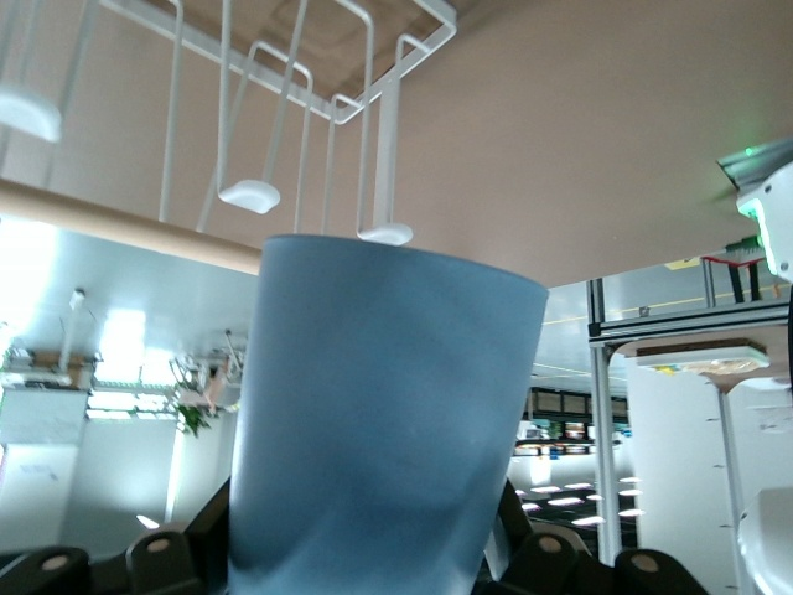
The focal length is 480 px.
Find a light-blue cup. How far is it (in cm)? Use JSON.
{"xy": [389, 360], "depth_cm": 9.7}
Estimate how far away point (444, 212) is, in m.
0.572
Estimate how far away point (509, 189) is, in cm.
50.8
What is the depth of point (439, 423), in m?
0.101
